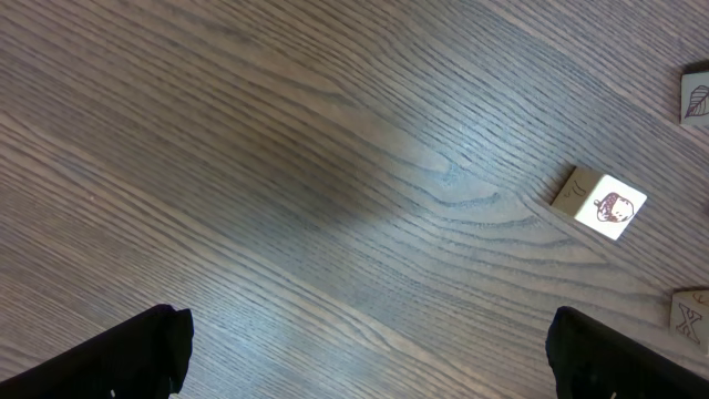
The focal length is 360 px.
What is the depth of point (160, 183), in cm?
23.8
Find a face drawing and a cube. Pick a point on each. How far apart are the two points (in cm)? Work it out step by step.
Face drawing: pixel (616, 211), depth ~ 20.6 cm
Cube: pixel (596, 198), depth ~ 20.6 cm
Difference in the image plane ~ 1.4 cm
Depth difference = 20.6 - 20.6 = 0.0 cm
Straight-line distance = sqrt(difference in the image plane**2 + depth difference**2) = sqrt(1.4**2 + 0.0**2) = 1.4 cm
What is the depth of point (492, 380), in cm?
27.0
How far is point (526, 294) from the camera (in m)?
0.253
